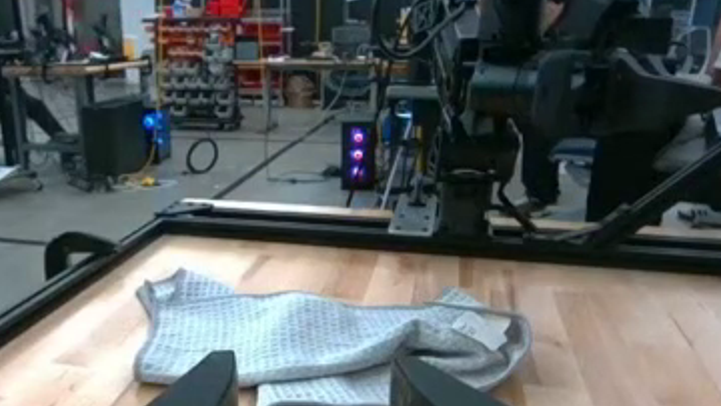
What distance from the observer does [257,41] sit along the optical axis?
4.564m

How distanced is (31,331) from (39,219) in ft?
9.366

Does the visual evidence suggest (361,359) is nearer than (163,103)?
Yes

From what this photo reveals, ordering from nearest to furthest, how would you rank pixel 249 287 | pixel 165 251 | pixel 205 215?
pixel 249 287 → pixel 165 251 → pixel 205 215

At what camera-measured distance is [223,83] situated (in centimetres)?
450.7

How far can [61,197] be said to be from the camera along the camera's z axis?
335.2 cm

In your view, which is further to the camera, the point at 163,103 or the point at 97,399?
the point at 163,103

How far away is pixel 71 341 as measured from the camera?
47.7 centimetres

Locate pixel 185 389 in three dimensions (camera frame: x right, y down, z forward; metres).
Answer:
(-0.024, 0.026, 0.086)

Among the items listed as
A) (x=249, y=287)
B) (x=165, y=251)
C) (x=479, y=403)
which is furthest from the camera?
(x=165, y=251)

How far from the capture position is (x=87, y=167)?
11.891ft

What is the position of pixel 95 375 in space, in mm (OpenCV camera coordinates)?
(-191, 124, 436)

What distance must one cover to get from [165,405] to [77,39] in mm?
4444

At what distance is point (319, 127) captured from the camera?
4417 mm

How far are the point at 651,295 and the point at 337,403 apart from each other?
13.89 inches

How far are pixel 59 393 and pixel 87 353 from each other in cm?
5.2

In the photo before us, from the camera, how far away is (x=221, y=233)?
75.0 centimetres

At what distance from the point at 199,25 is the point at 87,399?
429.4cm

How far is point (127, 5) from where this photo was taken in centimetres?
456.0

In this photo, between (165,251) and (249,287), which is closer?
(249,287)

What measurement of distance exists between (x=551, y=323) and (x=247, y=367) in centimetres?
26.9

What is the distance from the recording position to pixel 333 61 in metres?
4.589

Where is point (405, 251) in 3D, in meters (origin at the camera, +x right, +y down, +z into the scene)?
(0.046, 0.053, 0.713)
